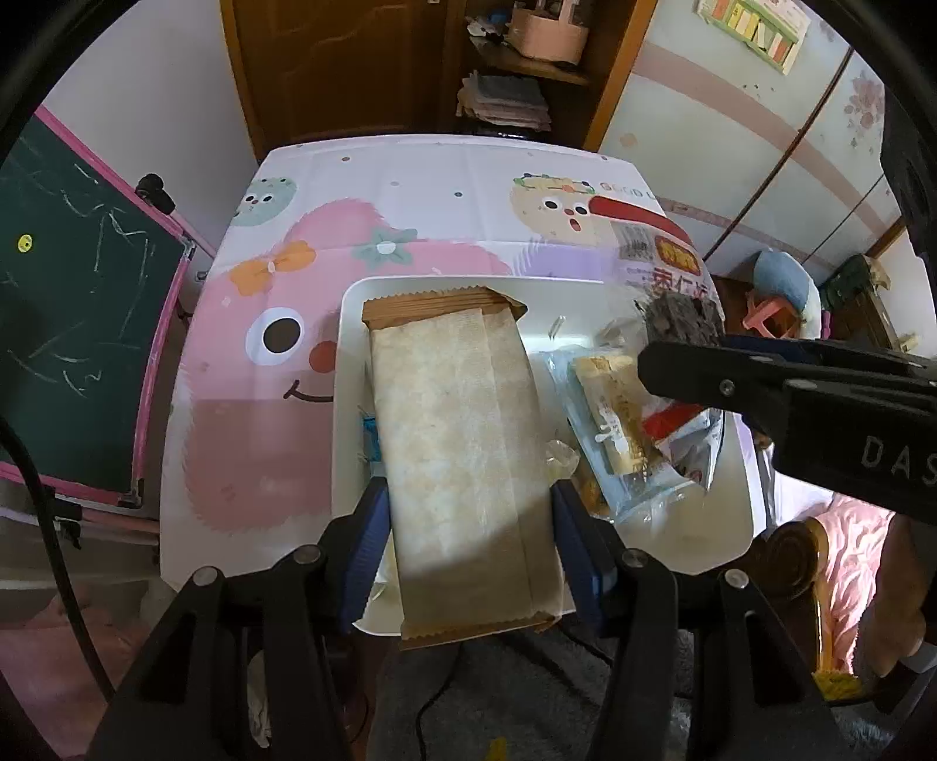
The physical width of the beige snack packet at pixel (457, 408) comes out to 2.0 inches.
Along the camera's viewing axis, the beige snack packet at pixel (457, 408) is 4.7 inches out.
